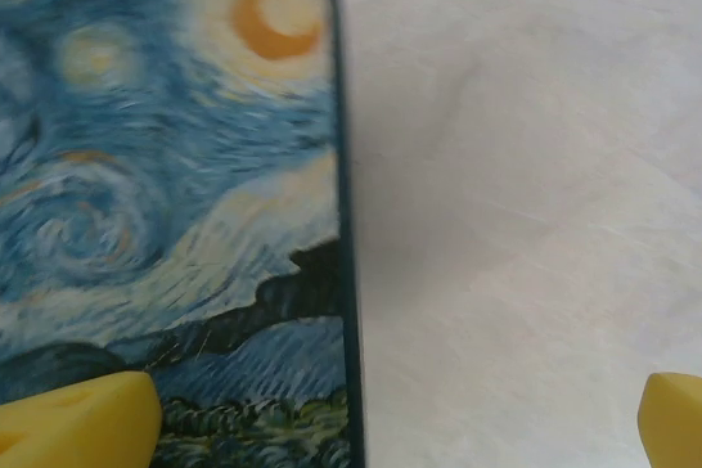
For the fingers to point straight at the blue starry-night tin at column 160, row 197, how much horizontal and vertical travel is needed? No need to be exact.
The lateral and vertical move bringing the gripper in line with the blue starry-night tin at column 160, row 197 is 4 cm left and 3 cm up.
